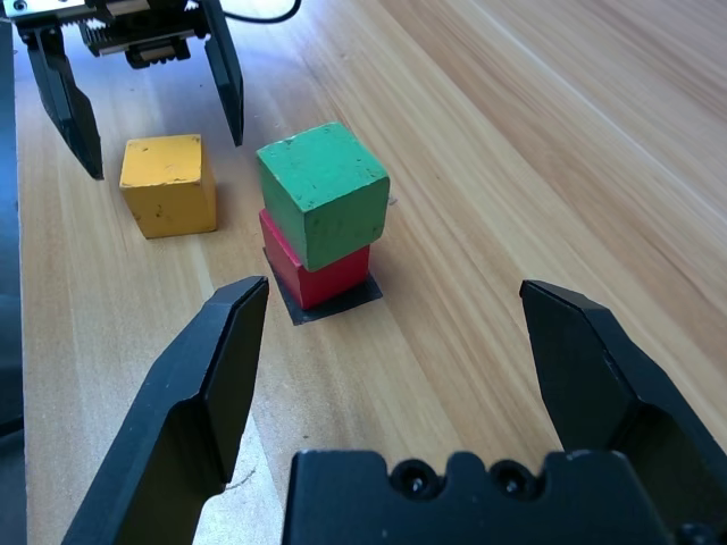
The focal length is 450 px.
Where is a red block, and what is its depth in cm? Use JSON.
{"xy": [311, 288], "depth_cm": 22.3}
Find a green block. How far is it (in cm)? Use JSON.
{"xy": [324, 184], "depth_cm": 18.2}
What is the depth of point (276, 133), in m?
0.317
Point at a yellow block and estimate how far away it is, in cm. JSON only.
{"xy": [167, 182], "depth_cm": 23.2}
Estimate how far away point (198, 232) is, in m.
0.261
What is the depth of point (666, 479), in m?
0.076
